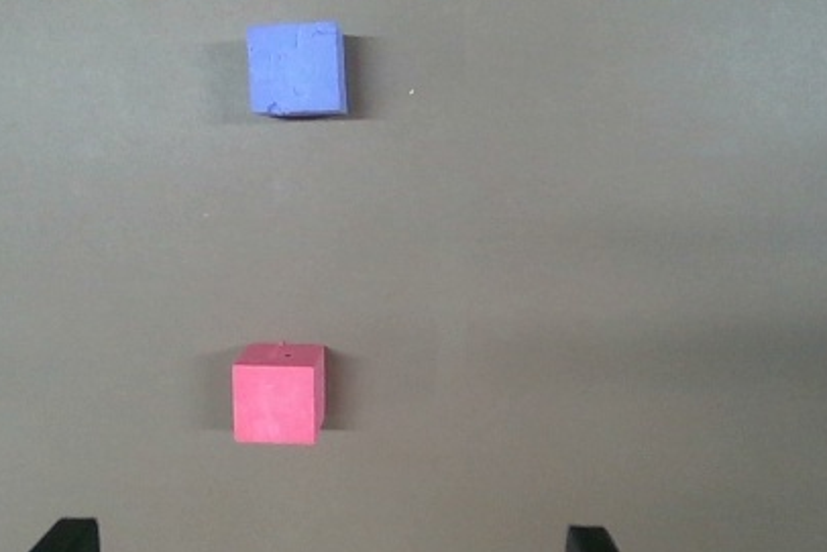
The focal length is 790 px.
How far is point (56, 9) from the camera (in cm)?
59.2
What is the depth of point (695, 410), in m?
0.616
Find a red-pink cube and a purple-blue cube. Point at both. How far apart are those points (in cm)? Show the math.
Red-pink cube: at (280, 383), depth ≈ 57.2 cm
Purple-blue cube: at (298, 60), depth ≈ 53.5 cm
Difference in the image plane ≈ 22.5 cm
Depth difference = 57.2 - 53.5 = 3.7 cm
Total distance = √(difference in the image plane² + depth difference²) = √(22.5² + 3.7²) = 22.8 cm
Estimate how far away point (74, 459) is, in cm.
64.8
